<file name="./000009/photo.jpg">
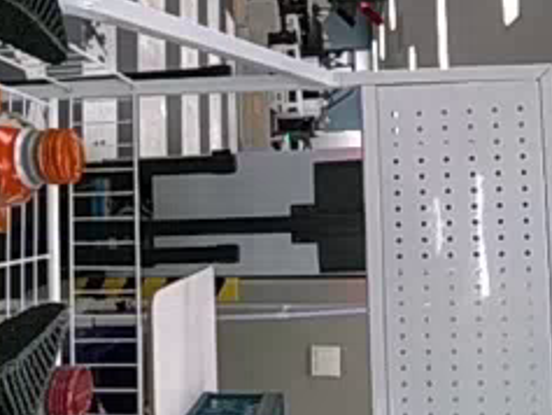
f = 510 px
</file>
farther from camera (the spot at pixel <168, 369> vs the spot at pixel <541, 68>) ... The spot at pixel <168, 369>
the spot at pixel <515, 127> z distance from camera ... 0.506 m
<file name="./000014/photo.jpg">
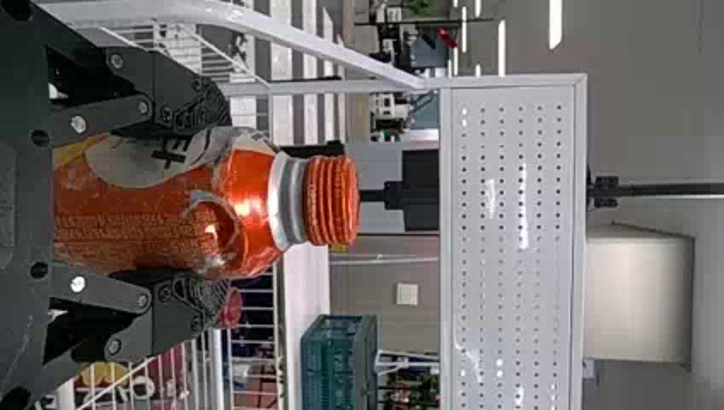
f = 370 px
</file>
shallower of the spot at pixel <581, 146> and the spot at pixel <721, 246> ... The spot at pixel <581, 146>
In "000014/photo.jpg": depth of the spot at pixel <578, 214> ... 0.494 m
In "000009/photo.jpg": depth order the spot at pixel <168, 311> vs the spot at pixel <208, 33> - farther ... The spot at pixel <168, 311>
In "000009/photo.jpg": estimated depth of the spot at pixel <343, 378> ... 2.141 m
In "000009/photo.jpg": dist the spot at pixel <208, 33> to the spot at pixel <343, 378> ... 1.979 m
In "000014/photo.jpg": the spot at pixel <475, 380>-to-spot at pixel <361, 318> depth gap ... 1.077 m
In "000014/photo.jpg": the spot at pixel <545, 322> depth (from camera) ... 0.504 m
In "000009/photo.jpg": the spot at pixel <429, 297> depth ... 0.512 m
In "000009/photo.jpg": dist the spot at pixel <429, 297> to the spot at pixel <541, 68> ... 0.255 m
